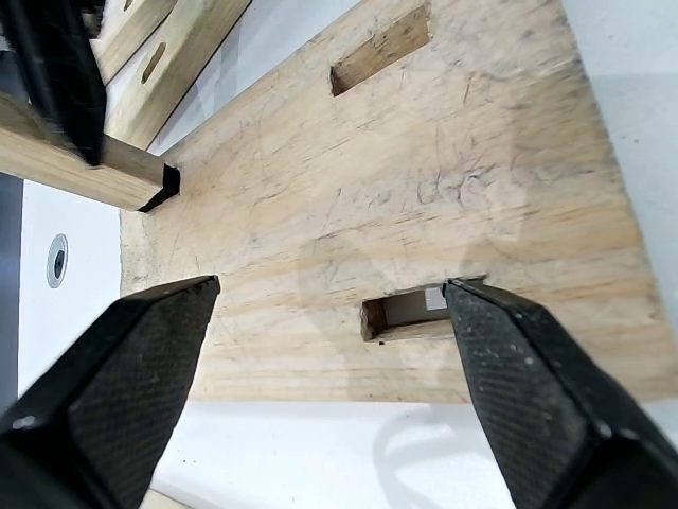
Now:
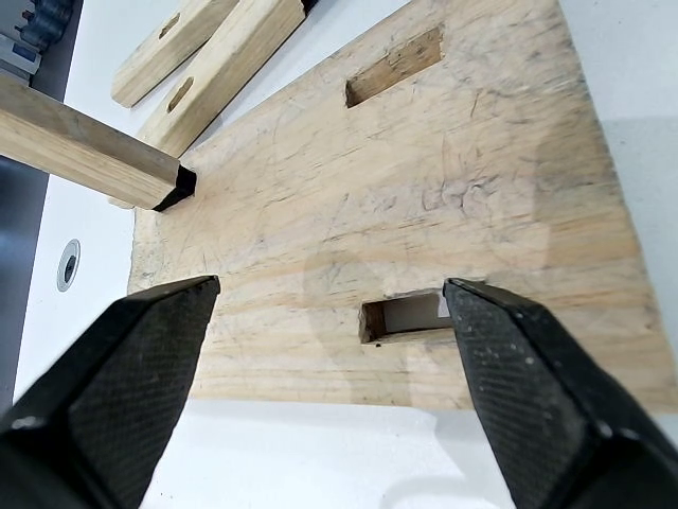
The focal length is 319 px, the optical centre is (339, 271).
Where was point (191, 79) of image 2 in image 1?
[163, 44]
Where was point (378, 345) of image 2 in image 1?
moved
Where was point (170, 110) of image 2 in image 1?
[144, 80]
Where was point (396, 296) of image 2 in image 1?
moved
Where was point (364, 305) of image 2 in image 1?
moved
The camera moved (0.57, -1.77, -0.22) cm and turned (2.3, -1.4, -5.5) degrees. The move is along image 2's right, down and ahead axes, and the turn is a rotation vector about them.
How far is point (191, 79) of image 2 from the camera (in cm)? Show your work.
Match in image 1: (163, 44)
Lens distortion: small
Without the rotation = (163, 44) rotated by (-2.3, 1.4, 5.5) degrees = (199, 51)
Shift in y = 51 - 79 = -28 px
Pixels from centre = 51 - 271 = -220 px
Depth = (focal length × move down - pixels from centre × move ahead) / shift = (319 × (-1.77) - (-220) × (-0.22)) / (-28) = (-564.63 - 48.4) / (-28) = -613.03 / (-28) = 21.9 cm
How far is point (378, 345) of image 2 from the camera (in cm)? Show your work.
Match in image 1: it moved, so can't triangulate
Estimated depth ≈ 11.4 cm
